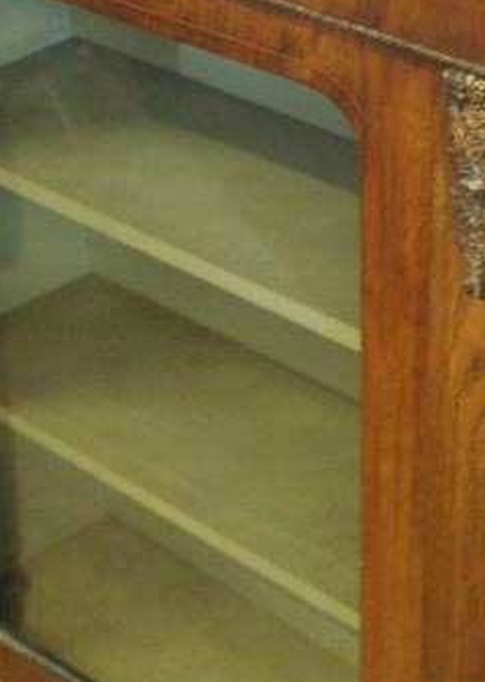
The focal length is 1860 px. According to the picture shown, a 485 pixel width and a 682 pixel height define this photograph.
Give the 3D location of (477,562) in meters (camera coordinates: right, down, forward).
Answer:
(0.16, 0.15, 1.25)

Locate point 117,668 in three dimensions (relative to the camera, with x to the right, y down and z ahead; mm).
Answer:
(-115, 300, 1697)

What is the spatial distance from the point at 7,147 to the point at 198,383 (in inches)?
10.0

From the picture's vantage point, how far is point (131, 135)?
144 centimetres

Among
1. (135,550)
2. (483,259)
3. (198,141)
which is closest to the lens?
(483,259)

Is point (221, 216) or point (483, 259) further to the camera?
point (221, 216)

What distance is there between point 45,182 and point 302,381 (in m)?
0.30

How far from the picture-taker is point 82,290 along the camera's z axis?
156cm

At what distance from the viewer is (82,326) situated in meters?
1.59

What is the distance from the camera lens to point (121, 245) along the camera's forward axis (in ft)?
4.90

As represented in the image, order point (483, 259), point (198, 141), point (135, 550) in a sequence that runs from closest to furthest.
1. point (483, 259)
2. point (198, 141)
3. point (135, 550)

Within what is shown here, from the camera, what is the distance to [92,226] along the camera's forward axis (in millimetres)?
1509

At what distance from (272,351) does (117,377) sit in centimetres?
23

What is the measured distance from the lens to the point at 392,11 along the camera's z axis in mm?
1113

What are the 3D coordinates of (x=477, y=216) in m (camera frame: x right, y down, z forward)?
(0.14, -0.07, 1.12)

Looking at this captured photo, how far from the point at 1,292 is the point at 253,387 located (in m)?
0.30

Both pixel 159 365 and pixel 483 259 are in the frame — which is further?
pixel 159 365

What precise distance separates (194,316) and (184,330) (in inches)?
0.9

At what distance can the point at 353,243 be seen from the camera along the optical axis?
1.26 m

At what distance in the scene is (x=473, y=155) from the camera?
3.62 ft

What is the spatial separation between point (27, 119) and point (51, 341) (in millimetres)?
210

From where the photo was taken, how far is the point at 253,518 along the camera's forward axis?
1.50m

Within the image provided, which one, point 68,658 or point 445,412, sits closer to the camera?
point 445,412
